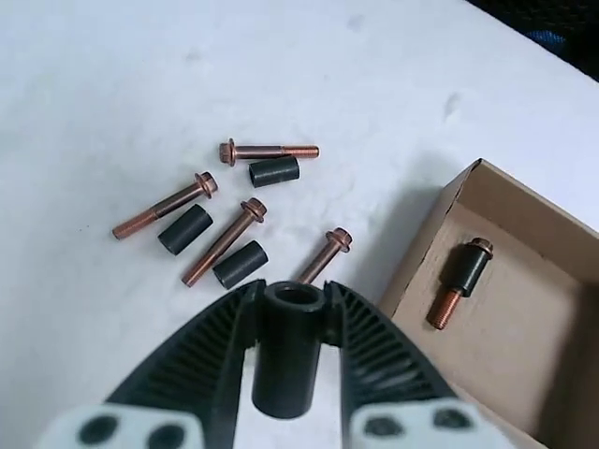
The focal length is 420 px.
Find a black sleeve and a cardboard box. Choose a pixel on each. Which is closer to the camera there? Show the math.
Black sleeve: at (287, 365), depth ≈ 12.2 cm
Cardboard box: at (423, 251), depth ≈ 27.2 cm
Depths: 12.2 < 27.2
Answer: black sleeve
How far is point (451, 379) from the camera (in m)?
0.29
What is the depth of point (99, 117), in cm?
30.7
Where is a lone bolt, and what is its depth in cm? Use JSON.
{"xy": [326, 254], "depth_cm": 29.4}
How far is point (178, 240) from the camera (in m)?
0.27
